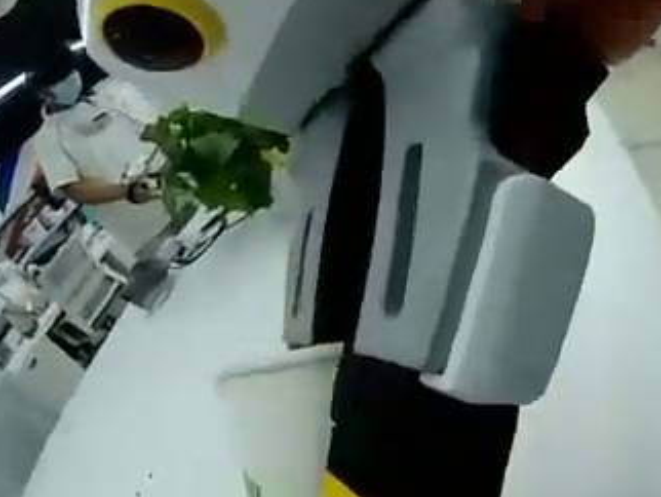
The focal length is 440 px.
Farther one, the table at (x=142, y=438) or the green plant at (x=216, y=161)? the green plant
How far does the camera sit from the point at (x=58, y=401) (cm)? 211.7 cm
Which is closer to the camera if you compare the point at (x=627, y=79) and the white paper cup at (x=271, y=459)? the white paper cup at (x=271, y=459)
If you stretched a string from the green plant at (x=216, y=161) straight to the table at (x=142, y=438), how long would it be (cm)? 45.2 cm
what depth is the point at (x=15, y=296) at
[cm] 304.9 cm
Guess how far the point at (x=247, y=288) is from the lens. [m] 0.696 m
